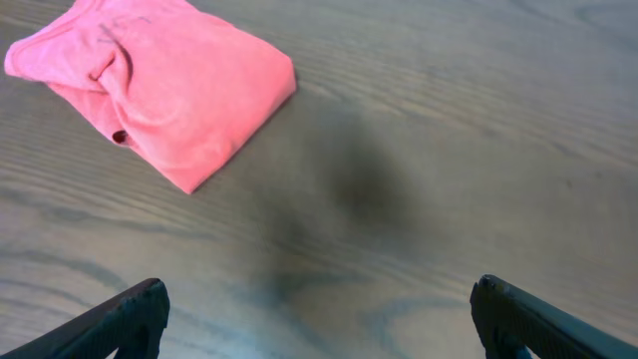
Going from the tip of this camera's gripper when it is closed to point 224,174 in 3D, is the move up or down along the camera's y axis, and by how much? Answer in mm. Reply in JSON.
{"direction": "up", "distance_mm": 40}

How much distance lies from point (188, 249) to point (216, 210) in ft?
0.138

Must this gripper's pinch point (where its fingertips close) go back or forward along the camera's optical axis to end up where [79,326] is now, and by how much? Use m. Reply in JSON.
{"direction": "back", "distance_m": 0.031}

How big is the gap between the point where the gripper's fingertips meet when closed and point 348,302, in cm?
19.6

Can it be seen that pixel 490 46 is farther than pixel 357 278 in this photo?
Yes

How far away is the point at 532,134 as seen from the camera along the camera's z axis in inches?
14.17

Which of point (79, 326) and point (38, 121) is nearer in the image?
point (79, 326)

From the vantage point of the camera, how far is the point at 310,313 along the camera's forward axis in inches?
10.69

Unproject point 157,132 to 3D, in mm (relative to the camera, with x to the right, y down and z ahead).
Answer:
(-150, -44, 295)

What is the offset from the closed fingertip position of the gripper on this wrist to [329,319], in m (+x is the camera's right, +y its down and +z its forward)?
(0.008, 0.083, 0.175)

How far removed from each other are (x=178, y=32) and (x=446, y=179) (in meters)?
0.304

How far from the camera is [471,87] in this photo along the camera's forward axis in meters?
0.383

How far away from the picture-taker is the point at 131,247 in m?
0.286

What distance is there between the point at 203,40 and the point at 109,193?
175 mm

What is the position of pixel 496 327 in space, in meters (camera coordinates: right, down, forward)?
(0.046, 0.039, 0.084)

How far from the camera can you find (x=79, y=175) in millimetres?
312

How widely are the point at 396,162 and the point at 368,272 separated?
0.117 metres

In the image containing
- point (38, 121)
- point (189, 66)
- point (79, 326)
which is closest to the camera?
point (79, 326)

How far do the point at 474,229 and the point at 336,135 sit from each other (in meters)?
0.166

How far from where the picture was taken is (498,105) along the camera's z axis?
37.4cm

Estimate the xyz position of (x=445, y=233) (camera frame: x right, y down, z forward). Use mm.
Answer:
(118, 51, 307)

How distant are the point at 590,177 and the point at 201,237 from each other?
15.82 inches

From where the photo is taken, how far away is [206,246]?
290mm

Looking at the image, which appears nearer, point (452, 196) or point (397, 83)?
point (452, 196)

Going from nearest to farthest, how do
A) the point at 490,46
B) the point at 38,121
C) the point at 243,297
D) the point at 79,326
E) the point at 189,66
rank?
the point at 79,326
the point at 243,297
the point at 189,66
the point at 38,121
the point at 490,46

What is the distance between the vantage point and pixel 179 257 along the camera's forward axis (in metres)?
0.285

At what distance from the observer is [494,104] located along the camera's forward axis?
1.229 feet
